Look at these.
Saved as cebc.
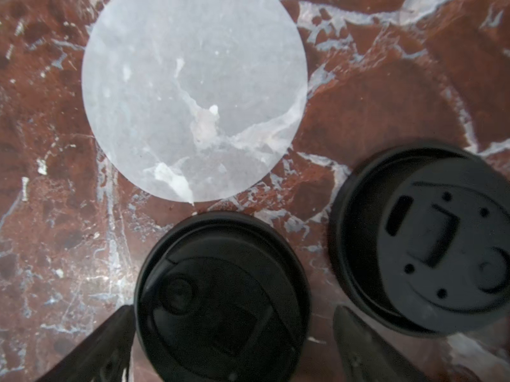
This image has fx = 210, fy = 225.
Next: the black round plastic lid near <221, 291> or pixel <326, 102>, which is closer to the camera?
black round plastic lid near <221, 291>
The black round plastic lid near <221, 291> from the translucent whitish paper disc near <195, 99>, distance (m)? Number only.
0.093
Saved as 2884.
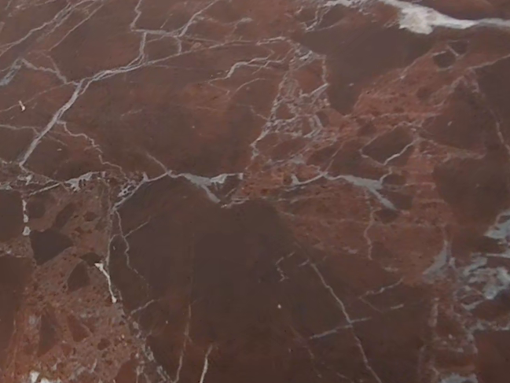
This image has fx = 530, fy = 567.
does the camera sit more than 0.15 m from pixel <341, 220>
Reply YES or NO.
YES
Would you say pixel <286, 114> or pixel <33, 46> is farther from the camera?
pixel <33, 46>
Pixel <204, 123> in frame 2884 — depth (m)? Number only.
0.356
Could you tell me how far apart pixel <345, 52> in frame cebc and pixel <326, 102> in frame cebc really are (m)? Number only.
0.027
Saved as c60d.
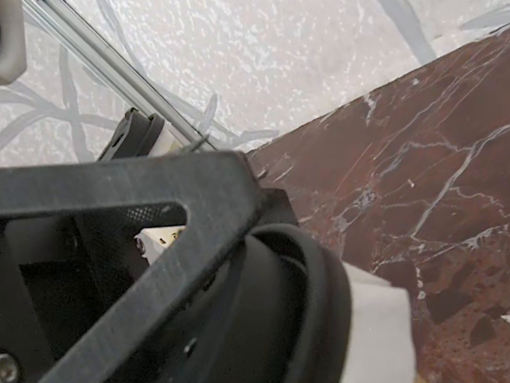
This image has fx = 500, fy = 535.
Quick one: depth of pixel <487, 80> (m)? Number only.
0.433
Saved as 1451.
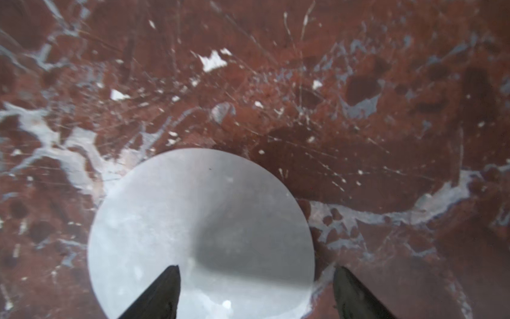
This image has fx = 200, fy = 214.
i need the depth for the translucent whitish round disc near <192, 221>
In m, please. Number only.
0.108
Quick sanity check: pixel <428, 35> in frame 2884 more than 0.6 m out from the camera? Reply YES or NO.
NO
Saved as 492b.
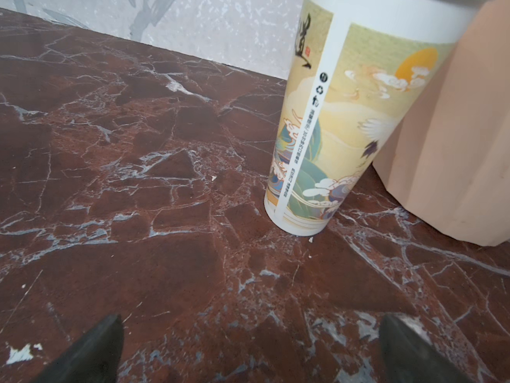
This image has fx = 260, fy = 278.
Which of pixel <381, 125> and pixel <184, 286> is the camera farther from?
pixel <184, 286>
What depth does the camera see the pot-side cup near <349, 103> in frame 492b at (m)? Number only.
0.134
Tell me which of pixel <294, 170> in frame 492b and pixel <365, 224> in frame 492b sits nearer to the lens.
pixel <294, 170> in frame 492b
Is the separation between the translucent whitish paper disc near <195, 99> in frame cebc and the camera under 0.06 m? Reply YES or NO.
NO
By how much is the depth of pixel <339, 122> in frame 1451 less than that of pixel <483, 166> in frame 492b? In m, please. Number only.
0.092
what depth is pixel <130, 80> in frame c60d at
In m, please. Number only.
0.780
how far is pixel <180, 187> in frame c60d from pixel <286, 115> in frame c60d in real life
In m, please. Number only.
0.614
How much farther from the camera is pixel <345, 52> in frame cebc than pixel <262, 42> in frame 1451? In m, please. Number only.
0.022
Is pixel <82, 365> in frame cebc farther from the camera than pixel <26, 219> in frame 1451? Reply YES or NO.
NO
